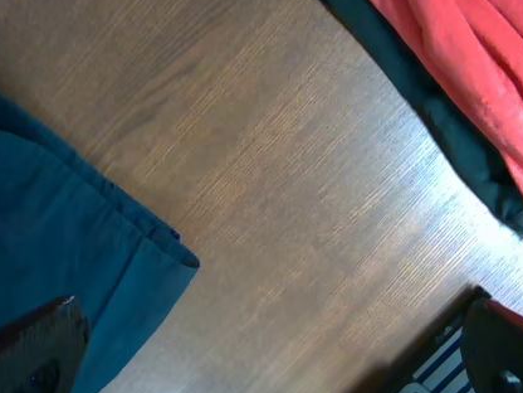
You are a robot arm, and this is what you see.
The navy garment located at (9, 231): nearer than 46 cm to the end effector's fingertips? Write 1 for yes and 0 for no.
1
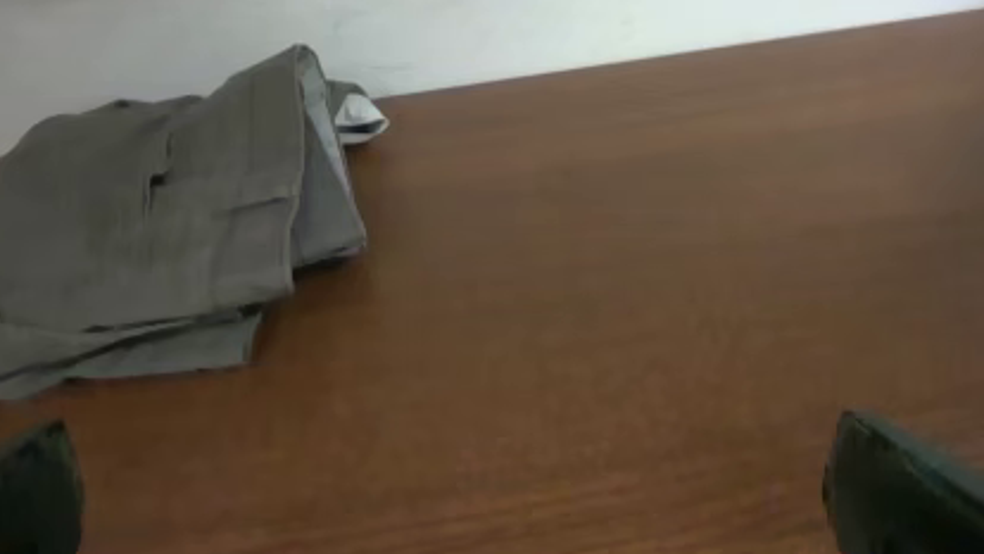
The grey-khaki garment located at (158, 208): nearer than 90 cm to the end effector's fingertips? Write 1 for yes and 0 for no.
1
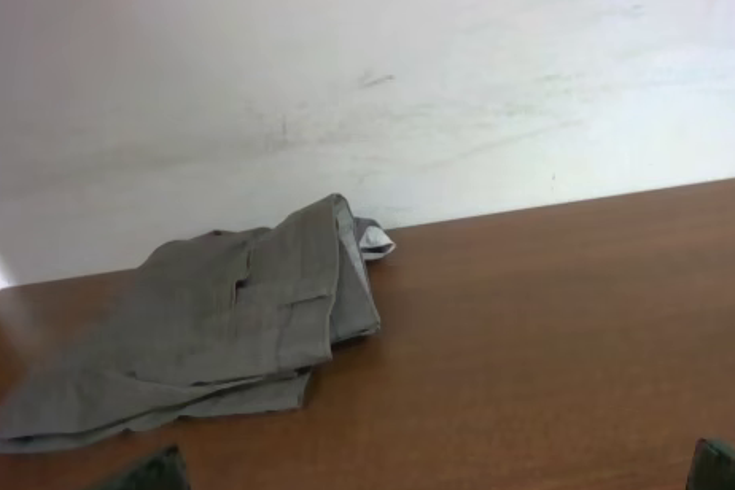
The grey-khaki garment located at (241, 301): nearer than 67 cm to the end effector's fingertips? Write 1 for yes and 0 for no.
1
